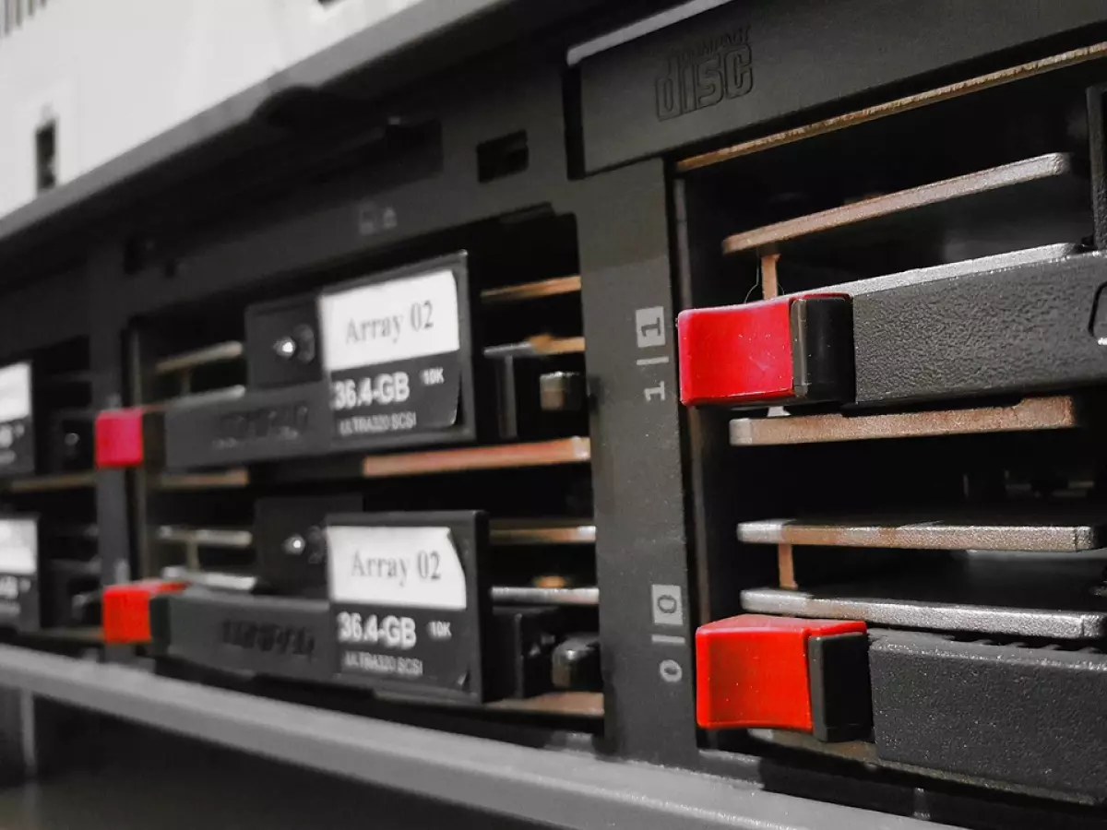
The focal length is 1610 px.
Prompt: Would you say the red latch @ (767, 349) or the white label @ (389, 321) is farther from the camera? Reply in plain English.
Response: Of the red latch @ (767, 349) and the white label @ (389, 321), the one sitting further away is the white label.

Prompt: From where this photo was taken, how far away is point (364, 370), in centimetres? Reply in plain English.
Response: The distance between the lens and point (364, 370) is 19.3 centimetres.

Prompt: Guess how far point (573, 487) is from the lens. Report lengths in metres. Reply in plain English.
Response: Relative to the camera, point (573, 487) sits at a depth of 0.220 metres.

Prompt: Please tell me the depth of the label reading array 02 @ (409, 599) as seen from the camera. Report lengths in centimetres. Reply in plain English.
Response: From where the picture was taken, the label reading array 02 @ (409, 599) is about 18.8 centimetres away.

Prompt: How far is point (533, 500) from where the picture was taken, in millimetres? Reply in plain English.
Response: The range from the camera to point (533, 500) is 211 millimetres.

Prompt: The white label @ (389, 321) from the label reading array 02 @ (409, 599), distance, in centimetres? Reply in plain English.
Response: The distance of the white label @ (389, 321) from the label reading array 02 @ (409, 599) is about 3.3 centimetres.

